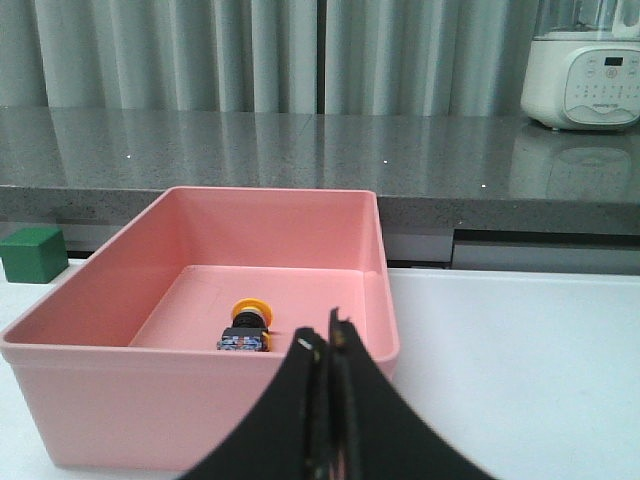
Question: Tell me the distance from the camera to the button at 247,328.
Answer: roughly 17 inches

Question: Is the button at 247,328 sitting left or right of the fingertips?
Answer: left

